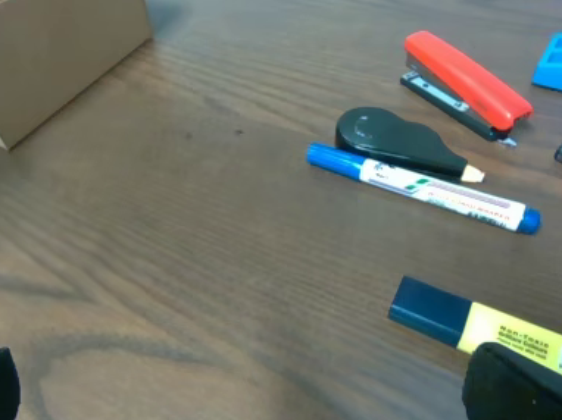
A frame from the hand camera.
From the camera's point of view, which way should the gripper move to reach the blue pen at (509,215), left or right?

right

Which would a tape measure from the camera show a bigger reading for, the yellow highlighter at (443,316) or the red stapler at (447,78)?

the red stapler

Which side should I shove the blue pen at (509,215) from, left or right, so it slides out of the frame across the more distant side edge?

right

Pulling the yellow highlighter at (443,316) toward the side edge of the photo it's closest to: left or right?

right

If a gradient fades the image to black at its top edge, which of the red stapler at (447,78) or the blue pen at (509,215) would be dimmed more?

the red stapler

